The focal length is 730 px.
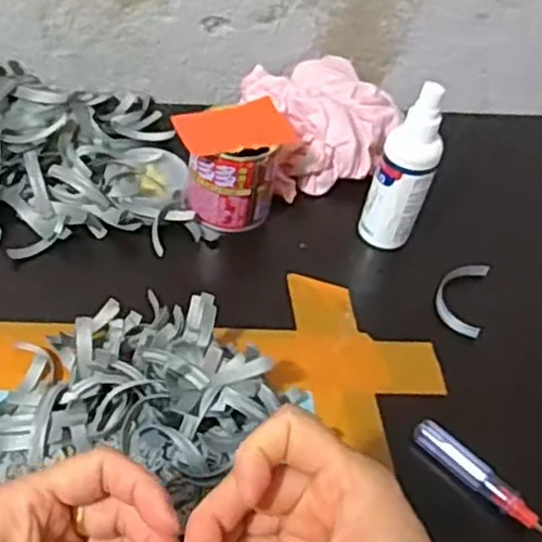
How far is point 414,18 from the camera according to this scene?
0.64 meters

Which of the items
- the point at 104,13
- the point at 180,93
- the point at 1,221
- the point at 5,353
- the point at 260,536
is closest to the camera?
the point at 260,536

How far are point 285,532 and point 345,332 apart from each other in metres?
0.20

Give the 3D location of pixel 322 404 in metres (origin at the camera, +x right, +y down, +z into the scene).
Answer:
(0.032, 0.085, 0.462)

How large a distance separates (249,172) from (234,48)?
170 mm

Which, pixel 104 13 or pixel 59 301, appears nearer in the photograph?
pixel 59 301

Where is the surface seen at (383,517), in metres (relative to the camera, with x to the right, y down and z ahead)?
(0.043, 0.096, 0.286)

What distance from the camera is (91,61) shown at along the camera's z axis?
2.069ft

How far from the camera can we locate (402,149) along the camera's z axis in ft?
1.69

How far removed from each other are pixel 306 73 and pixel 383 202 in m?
0.16

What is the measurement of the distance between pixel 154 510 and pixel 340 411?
19.4 centimetres

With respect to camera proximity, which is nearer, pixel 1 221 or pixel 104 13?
pixel 1 221

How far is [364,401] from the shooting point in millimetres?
469

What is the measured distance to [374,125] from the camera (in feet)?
1.96

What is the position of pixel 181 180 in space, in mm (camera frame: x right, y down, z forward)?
(-71, -70, 571)

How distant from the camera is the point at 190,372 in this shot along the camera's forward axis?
16.59 inches

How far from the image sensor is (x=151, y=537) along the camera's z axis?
29.6 cm

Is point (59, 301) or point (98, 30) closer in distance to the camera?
point (59, 301)

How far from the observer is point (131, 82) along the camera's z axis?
0.65 metres

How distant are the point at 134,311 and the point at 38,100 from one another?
21.2 centimetres

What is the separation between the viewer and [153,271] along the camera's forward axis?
0.53 m

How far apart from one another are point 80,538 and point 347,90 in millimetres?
432

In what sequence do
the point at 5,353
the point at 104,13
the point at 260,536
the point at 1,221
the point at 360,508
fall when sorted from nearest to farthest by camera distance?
the point at 360,508
the point at 260,536
the point at 5,353
the point at 1,221
the point at 104,13
